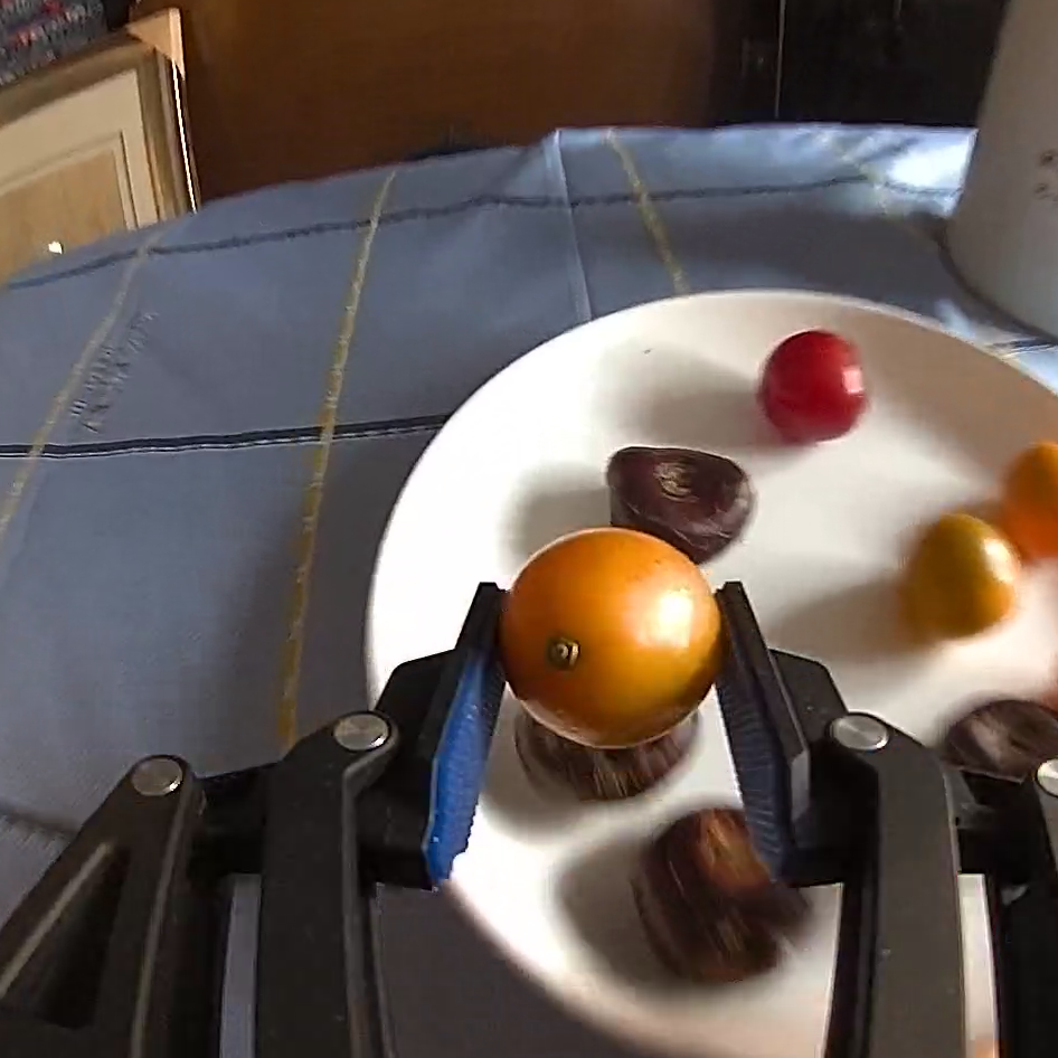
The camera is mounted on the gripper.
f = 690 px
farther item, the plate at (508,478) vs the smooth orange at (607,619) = plate
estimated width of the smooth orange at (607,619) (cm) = 3.4
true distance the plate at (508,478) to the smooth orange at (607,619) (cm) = 11.7
